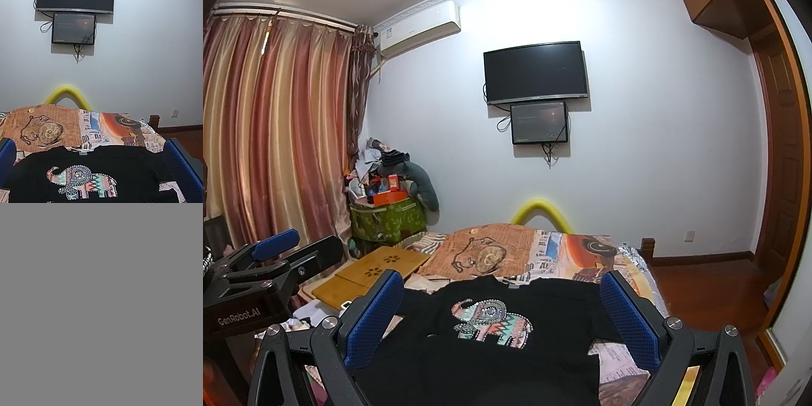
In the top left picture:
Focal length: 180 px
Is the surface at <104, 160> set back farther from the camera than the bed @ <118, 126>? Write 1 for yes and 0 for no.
0
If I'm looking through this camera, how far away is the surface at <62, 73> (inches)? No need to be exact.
66in
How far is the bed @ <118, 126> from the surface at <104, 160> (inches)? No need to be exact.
15in
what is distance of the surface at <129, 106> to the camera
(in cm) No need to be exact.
189cm
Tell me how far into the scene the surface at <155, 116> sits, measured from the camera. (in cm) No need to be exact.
125cm
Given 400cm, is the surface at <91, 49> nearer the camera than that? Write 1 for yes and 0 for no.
1
